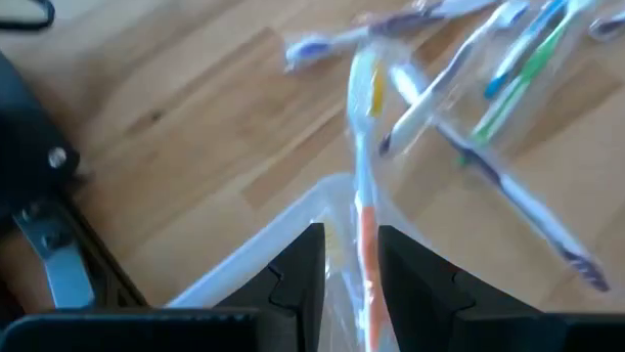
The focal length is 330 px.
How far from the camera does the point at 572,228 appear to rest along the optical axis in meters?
0.215

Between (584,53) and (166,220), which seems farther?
(584,53)

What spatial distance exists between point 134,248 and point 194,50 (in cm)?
14.1

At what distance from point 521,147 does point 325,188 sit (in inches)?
5.54

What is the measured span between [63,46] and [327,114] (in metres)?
0.193

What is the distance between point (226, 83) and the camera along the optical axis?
0.768ft

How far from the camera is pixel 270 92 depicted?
0.766 ft

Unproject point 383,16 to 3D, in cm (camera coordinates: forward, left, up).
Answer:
(25.0, -5.3, 12.0)

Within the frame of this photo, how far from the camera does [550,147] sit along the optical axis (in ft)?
0.750

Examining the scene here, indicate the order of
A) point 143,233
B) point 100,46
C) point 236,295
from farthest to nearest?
point 100,46, point 143,233, point 236,295

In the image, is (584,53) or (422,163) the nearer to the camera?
(422,163)

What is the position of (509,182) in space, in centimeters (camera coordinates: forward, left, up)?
(21.5, -13.0, -0.4)

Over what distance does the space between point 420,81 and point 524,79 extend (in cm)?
7.6

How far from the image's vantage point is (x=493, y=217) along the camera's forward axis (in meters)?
0.213

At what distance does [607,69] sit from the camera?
247 millimetres

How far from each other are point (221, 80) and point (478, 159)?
18.5 centimetres

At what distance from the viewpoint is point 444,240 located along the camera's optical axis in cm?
20.9

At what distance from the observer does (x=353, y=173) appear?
21.9 centimetres

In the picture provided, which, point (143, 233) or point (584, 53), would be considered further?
point (584, 53)

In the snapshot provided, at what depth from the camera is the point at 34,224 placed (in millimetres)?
184

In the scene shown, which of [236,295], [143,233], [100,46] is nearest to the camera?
[236,295]

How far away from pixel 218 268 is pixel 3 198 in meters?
0.124

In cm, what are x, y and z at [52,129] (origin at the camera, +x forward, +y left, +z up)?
(20.1, 15.6, 2.8)
